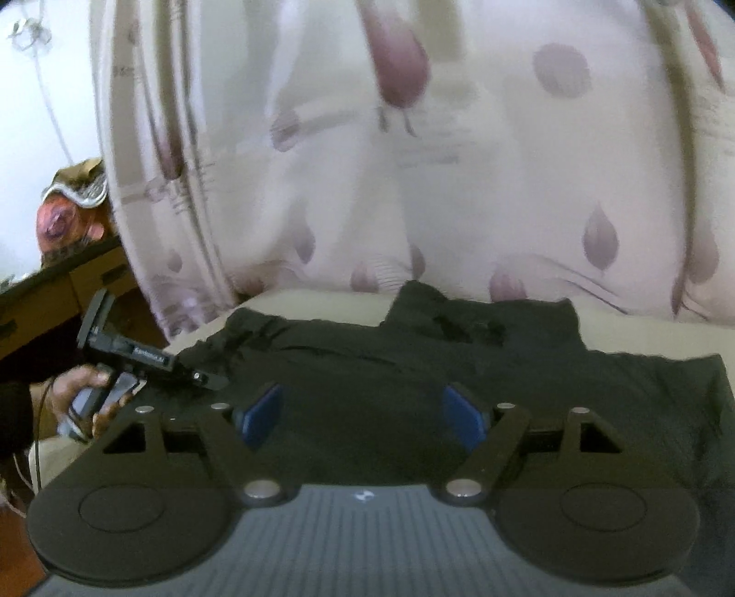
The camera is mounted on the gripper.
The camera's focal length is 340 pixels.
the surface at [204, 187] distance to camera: 593 millimetres.
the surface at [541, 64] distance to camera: 309 millimetres.
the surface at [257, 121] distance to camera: 551 millimetres.
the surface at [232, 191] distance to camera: 609 millimetres.
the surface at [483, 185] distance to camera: 415 millimetres.
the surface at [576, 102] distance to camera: 311 millimetres.
